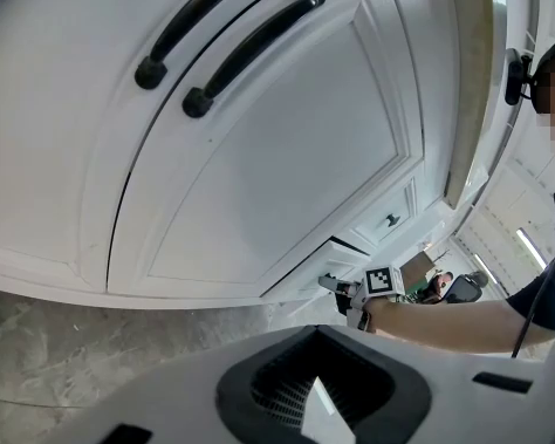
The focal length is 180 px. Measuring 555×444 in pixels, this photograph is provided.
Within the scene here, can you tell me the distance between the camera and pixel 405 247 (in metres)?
0.83

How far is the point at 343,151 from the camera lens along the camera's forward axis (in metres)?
0.19

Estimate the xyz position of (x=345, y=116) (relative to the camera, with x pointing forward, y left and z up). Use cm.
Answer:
(15.9, -6.5, 11.0)

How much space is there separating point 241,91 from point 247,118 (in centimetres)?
2.2

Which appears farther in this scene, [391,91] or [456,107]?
[456,107]

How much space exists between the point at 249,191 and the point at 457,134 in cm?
39.1

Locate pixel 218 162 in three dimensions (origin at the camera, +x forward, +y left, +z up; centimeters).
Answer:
(15.4, 5.2, 5.2)

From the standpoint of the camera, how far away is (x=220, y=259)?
25.1 cm

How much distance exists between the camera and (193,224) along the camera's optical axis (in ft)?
0.63

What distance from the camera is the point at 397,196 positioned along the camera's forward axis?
0.32 m

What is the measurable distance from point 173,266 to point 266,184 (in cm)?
16.1

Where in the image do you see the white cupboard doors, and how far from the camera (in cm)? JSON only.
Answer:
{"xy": [290, 139], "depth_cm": 16.3}

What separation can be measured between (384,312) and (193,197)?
0.38 metres

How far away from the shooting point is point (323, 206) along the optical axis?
0.838ft

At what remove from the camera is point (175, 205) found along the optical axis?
16.6 centimetres

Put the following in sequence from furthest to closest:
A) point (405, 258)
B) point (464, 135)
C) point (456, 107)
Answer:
point (405, 258) > point (464, 135) > point (456, 107)

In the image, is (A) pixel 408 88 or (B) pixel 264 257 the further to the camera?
(B) pixel 264 257

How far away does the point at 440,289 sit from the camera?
2.42 m
